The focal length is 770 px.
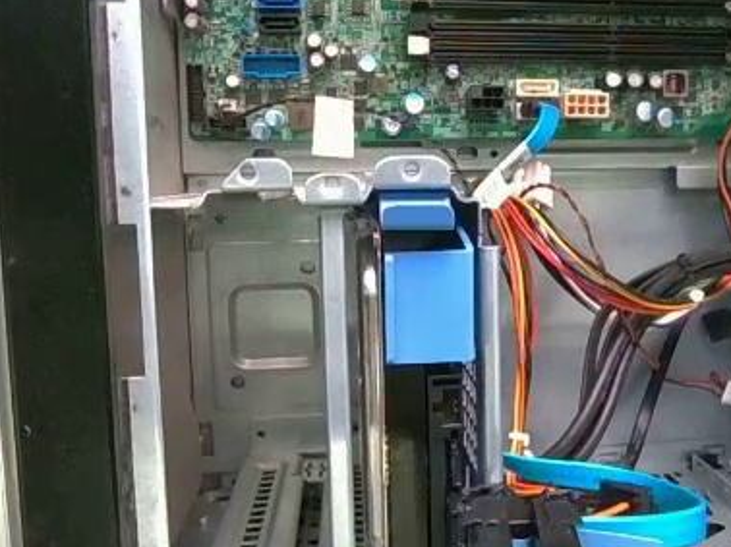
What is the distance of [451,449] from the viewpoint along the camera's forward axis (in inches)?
7.41

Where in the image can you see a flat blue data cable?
(677, 518)

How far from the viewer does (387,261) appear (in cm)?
17.6

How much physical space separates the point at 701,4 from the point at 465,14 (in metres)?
0.101

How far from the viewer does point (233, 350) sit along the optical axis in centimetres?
33.7

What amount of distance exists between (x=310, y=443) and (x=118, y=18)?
0.728 feet

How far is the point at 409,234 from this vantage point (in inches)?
7.07

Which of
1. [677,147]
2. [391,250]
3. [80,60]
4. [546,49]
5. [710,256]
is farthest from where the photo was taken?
[677,147]

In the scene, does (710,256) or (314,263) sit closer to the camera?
(710,256)

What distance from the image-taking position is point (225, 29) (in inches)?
12.08

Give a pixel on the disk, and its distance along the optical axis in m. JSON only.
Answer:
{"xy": [424, 414], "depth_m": 0.186}

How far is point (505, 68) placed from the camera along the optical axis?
30.9 centimetres

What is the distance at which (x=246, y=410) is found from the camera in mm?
340

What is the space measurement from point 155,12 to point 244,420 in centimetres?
16.9

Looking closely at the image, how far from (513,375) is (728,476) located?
0.109m

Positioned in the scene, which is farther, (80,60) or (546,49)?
(546,49)

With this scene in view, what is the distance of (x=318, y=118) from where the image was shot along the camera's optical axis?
260 millimetres

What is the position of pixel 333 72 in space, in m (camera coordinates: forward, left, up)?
(0.308, 0.012, 0.081)

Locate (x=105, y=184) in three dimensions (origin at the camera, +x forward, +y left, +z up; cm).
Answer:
(16.1, 5.2, 1.8)

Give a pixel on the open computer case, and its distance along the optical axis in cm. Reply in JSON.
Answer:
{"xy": [260, 327], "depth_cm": 33.7}
